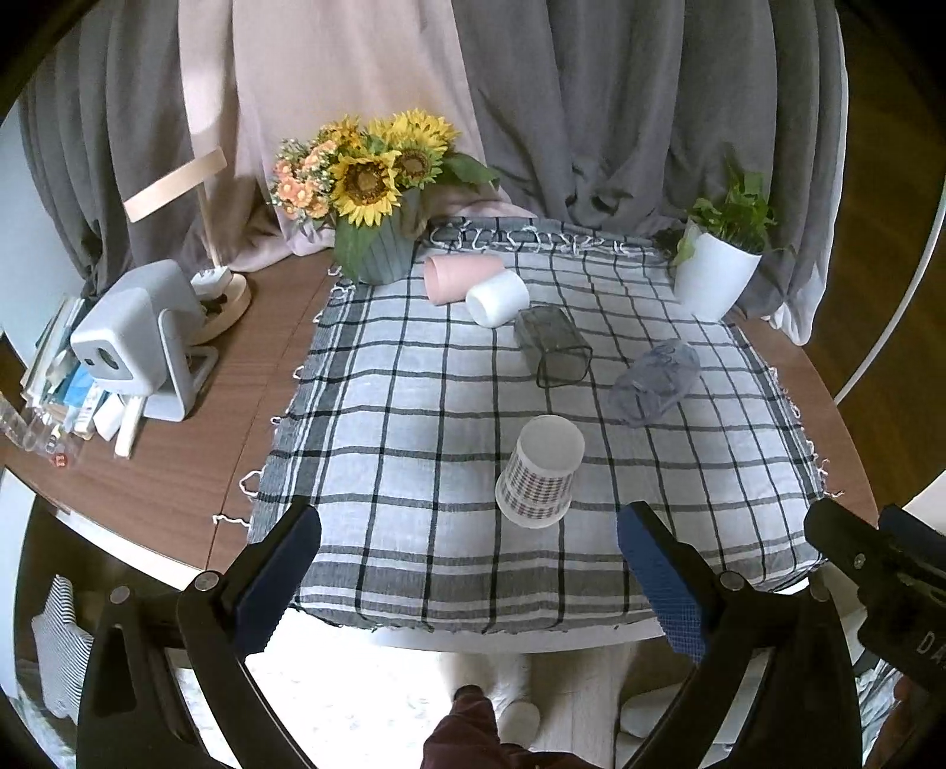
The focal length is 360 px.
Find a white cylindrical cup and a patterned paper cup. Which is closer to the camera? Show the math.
White cylindrical cup: at (494, 300), depth ≈ 44.6 cm
Patterned paper cup: at (533, 487), depth ≈ 27.2 cm
Comparison: 27.2 < 44.6
Closer to the camera: patterned paper cup
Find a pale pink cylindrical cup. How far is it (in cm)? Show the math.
Position in the image: (448, 276)
Endpoints: (424, 283), (503, 266)
Span in pixels = sqrt((503 - 424)^2 + (283 - 266)^2) = 81 px
Real span ≈ 11.6 cm
Distance = focal length * real span / span in pixels = 360 * 11.6 / 81 = 51.6 cm
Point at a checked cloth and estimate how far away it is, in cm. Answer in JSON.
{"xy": [412, 404], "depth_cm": 40.5}
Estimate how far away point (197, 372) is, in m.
0.42
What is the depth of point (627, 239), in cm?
60.7
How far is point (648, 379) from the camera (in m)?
0.35
